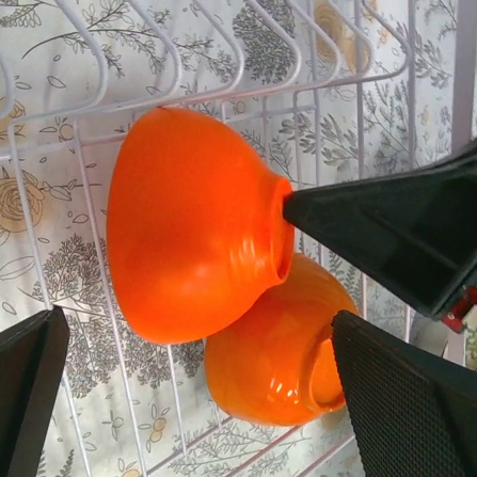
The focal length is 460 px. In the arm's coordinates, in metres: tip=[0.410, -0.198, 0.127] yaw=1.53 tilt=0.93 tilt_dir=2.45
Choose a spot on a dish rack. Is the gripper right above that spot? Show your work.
Dish rack: at (289, 62)
Going straight down, the gripper lands at: (123, 285)
Gap right in the image ≈ 0.166 m
Gap up in the image ≈ 0.119 m
Image right, in the arm's axes = (cos(yaw), sin(yaw)) = (cos(1.53), sin(1.53)) = (0.041, 0.999)
Image up, in the arm's axes = (-sin(yaw), cos(yaw)) = (-0.999, 0.041)
Move = gap right × image right + gap up × image up = 0.166 × (0.041, 0.999) + 0.119 × (-0.999, 0.041) = (-0.112, 0.171) m
Goal = tip + move = (0.410, -0.198) + (-0.112, 0.171) = (0.298, -0.027) m
Length of the move = √((-0.112)² + 0.171²) = 0.204 m
Lined up (within 0.02 m)? 0.204 ≥ 0.02, so no
